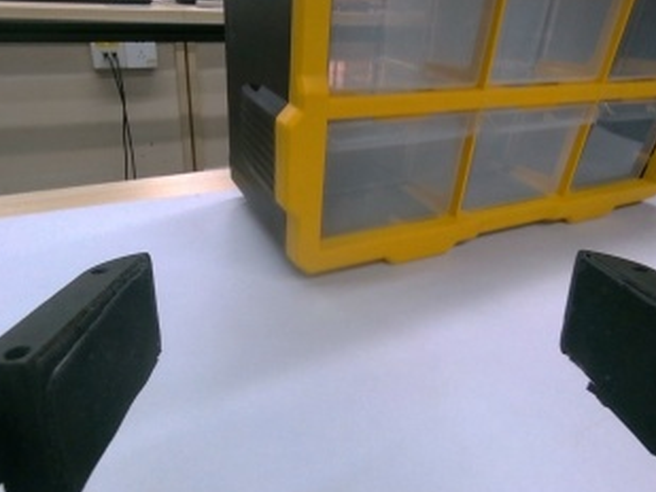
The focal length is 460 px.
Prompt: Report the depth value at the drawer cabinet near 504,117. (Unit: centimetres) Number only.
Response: 32.4

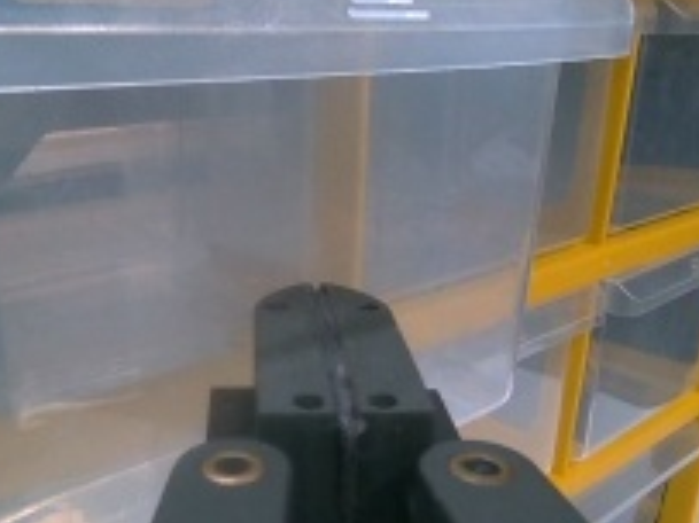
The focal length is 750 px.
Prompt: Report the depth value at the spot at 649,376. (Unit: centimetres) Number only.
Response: 34.4

